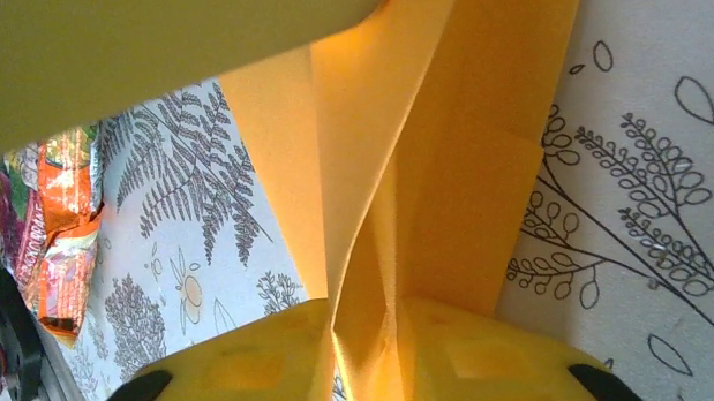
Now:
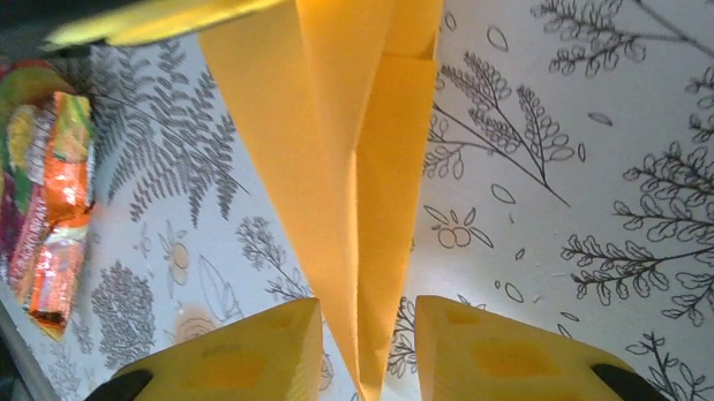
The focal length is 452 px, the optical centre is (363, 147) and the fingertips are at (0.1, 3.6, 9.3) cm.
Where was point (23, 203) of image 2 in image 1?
[21, 208]
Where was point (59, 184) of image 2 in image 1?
[57, 192]
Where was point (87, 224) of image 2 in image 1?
[94, 231]
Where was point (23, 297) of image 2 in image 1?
[31, 302]
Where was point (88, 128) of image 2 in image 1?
[86, 130]
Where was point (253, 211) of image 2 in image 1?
[277, 265]
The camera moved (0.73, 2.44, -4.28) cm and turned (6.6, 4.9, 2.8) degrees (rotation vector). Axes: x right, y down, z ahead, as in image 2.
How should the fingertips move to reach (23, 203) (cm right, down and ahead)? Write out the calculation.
Match in image 1: (21, 208)
Lens distortion: small
With the camera's turn undone = (21, 208) rotated by (-6.6, -4.9, -2.8) degrees = (-49, 288)
Disparity in y = 288 - 203 = 85 px
Pixels from centre = 288 - 147 = 141 px
Depth = (focal length * move down - pixels from centre * move ahead) / disparity = (452 * 2.44 - 141 * (-4.28)) / 85 = (1102.88 - (-603.48)) / 85 = 1706.36 / 85 = 20.1 cm
Right of the camera ≈ -15.4 cm
Down from the camera ≈ 2.5 cm
From the fingertips = (right, down, depth) - fingertips = (-15.4, 2.5, 20.1) - (0.1, 3.6, 9.3) = (-15.5, -1.1, 10.8) cm
Between the fingers? no
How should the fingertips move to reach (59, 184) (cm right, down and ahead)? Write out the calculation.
Match in image 1: (57, 192)
Lens distortion: small
With the camera's turn undone = (57, 192) rotated by (-6.6, -4.9, -2.8) degrees = (-6, 268)
Disparity in y = 268 - 184 = 84 px
Pixels from centre = 268 - 147 = 121 px
Depth = (focal length * move down - pixels from centre * move ahead) / disparity = (452 * 2.44 - 121 * (-4.28)) / 84 = (1102.88 - (-517.88)) / 84 = 1620.76 / 84 = 19.3 cm
Right of the camera ≈ -13.2 cm
Down from the camera ≈ 1.6 cm
From the fingertips = (right, down, depth) - fingertips = (-13.2, 1.6, 19.3) - (0.1, 3.6, 9.3) = (-13.3, -2.0, 10.0) cm
Between the fingers? no
